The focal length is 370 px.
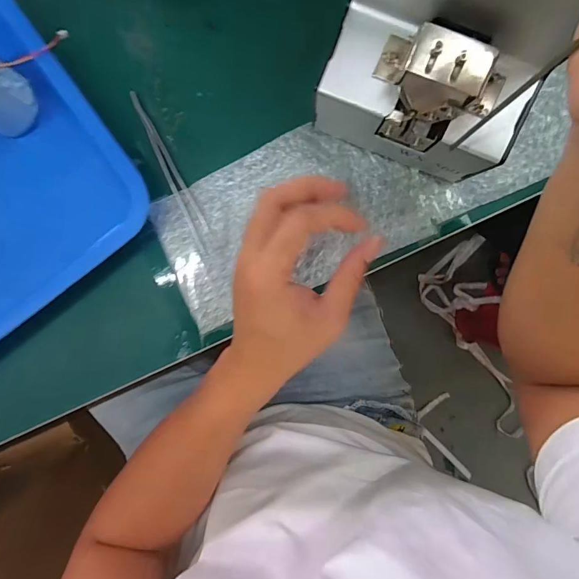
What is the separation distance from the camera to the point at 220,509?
0.32 metres

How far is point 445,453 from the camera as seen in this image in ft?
3.52

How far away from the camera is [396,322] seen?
1130 mm

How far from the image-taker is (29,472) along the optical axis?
54.5 centimetres

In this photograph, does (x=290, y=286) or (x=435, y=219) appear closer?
(x=290, y=286)

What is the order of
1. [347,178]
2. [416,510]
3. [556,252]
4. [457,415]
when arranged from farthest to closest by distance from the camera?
[457,415]
[347,178]
[416,510]
[556,252]

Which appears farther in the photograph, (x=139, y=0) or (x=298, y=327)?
(x=139, y=0)

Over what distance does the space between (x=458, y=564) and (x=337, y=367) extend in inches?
10.72

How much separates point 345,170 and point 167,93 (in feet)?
0.54

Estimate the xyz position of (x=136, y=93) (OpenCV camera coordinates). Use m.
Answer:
(-0.128, -0.162, 0.306)

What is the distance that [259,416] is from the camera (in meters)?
0.41

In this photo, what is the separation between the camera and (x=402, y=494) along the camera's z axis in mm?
279

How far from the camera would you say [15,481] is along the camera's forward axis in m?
0.52

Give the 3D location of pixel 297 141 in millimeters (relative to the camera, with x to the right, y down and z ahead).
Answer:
(5, -121, 307)

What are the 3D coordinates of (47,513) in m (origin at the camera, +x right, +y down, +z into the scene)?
(-0.358, 0.330, 0.529)

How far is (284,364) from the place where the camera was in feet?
0.84

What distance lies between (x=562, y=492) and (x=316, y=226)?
0.724 feet

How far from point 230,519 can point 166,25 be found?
421 mm

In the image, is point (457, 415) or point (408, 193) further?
point (457, 415)

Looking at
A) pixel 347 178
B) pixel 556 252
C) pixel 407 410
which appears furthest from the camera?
pixel 407 410

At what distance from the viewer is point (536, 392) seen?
28.0 cm

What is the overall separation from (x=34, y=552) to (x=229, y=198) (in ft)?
1.82

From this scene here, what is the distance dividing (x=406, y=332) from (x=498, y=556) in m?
0.94
